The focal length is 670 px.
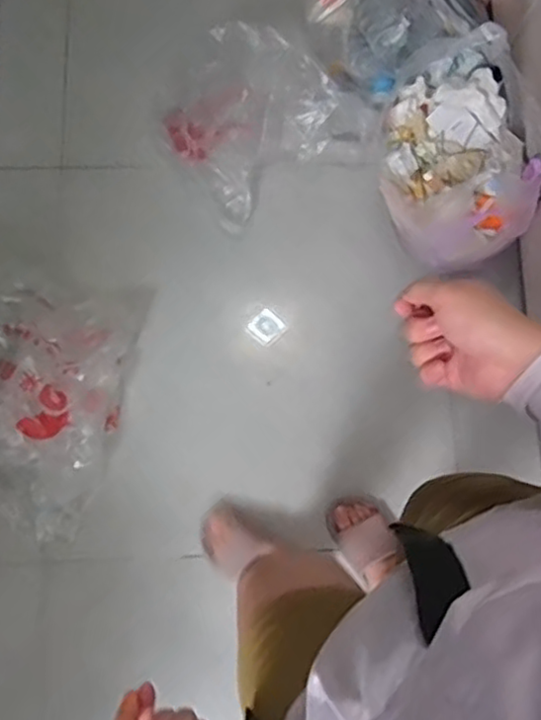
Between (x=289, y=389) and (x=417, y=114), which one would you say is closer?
(x=417, y=114)

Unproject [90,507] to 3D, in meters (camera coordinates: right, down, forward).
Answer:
(-0.338, 0.275, 1.321)

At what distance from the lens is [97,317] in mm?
1329

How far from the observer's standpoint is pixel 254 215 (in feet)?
4.626

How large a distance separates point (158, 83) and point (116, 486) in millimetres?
837

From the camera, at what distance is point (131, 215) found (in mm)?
1414

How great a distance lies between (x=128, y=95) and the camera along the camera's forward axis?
4.665 ft

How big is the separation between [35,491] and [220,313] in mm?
482

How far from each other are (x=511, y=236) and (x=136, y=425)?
0.798m

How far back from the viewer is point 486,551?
0.422m

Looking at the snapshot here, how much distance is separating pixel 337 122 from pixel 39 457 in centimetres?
87.8

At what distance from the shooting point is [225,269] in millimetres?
1410

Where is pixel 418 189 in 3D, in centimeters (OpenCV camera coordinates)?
(26.9, -31.0, 118.7)

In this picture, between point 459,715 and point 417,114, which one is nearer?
point 459,715

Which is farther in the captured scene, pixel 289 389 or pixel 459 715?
pixel 289 389

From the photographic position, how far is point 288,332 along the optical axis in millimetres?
1419

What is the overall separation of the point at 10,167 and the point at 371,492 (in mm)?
1001

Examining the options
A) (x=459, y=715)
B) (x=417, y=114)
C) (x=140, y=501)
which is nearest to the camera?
(x=459, y=715)

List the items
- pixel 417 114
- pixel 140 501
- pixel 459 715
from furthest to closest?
pixel 140 501
pixel 417 114
pixel 459 715

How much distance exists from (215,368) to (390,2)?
81.3 cm

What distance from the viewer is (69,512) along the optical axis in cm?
132.2

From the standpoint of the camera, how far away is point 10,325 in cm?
126.4

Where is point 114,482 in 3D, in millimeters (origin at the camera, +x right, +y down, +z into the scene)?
(-292, 227, 1309)
